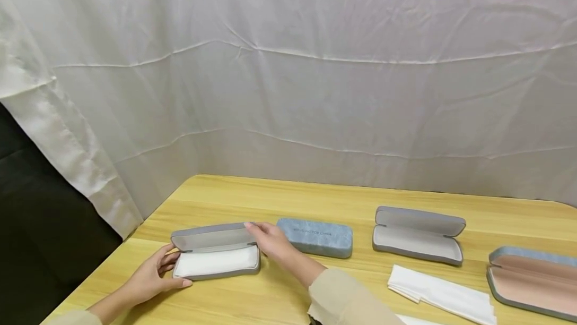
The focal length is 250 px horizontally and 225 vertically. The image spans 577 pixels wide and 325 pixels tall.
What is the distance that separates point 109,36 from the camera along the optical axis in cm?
46.8

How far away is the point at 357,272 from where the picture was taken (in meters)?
0.47

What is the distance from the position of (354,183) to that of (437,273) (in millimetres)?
306

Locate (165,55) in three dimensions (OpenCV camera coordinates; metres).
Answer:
(-0.282, -0.270, 0.579)

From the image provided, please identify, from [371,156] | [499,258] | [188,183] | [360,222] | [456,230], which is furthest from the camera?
[188,183]

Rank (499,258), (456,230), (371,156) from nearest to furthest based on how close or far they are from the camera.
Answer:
1. (499,258)
2. (456,230)
3. (371,156)

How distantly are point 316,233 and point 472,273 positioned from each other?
0.29 m

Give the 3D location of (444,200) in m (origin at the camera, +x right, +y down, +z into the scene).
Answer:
(0.394, 0.106, 0.628)

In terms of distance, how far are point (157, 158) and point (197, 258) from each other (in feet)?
0.98

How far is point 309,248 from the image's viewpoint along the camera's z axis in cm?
50.8

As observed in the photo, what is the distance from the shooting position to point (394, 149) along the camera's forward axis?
24.40 inches

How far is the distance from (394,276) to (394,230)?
109 mm

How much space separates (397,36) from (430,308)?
0.53 metres

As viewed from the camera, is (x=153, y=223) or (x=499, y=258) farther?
(x=153, y=223)

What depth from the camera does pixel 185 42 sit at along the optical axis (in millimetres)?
567

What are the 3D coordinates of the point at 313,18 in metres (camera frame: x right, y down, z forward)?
(0.049, -0.312, 0.484)

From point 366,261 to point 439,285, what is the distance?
0.412 feet

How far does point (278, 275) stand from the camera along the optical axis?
483 millimetres

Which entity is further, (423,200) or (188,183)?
(188,183)

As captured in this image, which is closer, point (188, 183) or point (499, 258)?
point (499, 258)

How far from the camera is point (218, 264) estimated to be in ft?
1.63

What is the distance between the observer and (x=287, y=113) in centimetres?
62.0

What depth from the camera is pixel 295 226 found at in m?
0.54
